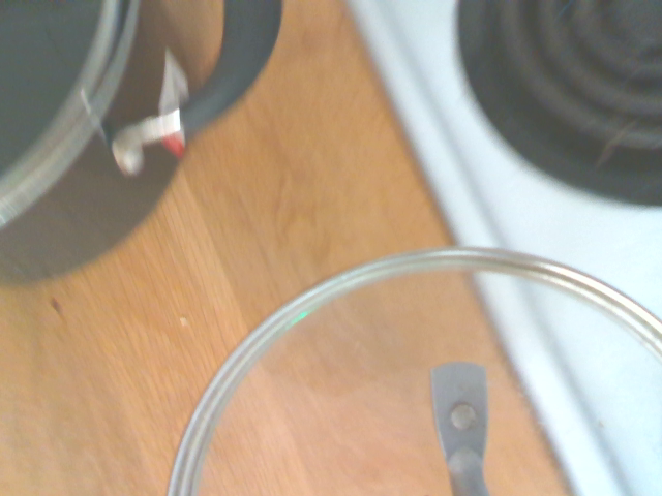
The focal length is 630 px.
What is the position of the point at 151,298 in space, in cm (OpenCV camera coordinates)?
(-8.4, 2.6, 29.3)

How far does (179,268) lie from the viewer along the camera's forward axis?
29.5cm

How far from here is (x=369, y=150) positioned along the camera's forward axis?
0.302 meters

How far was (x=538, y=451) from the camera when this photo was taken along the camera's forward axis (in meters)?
0.279

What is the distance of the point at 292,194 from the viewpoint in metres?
0.300

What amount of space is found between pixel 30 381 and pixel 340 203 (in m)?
0.164

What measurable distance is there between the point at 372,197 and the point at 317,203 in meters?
0.027

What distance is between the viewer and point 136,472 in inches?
11.10

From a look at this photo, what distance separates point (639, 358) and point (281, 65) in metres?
0.218

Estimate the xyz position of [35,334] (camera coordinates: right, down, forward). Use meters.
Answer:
(-0.137, 0.043, 0.293)

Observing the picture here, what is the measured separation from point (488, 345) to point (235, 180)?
0.142 m

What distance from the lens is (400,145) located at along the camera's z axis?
0.304 m

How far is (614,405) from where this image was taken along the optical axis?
28.3cm

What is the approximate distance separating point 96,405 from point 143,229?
83 mm

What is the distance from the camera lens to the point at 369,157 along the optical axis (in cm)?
30.1

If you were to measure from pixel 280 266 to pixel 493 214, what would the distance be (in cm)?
10.5

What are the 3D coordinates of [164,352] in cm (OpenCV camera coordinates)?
(-7.7, 5.1, 28.9)

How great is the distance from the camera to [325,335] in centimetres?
28.9
